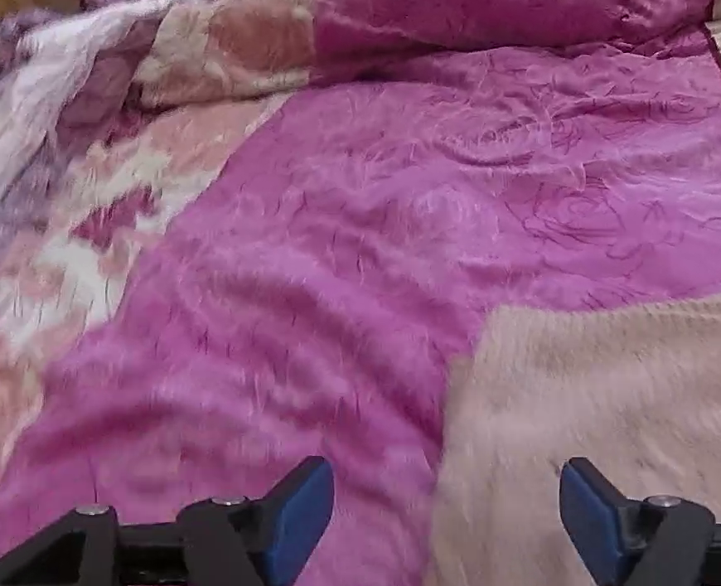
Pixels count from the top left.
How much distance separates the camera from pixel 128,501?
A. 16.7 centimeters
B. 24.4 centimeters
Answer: B
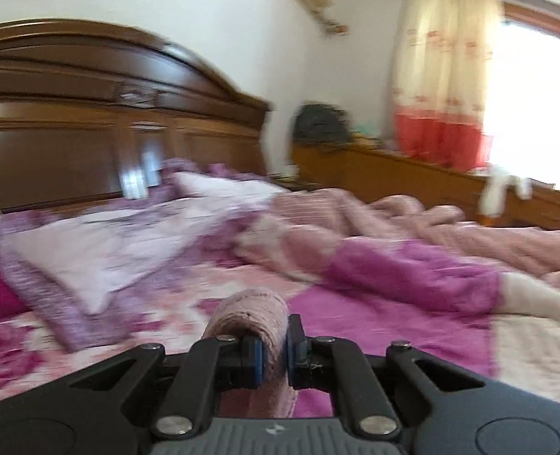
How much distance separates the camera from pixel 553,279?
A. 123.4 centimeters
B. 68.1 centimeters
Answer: B
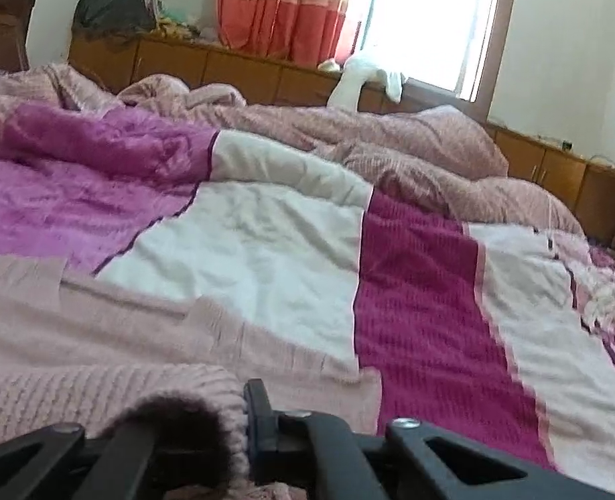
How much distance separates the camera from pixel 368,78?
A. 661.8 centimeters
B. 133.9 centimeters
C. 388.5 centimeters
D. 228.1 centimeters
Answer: D
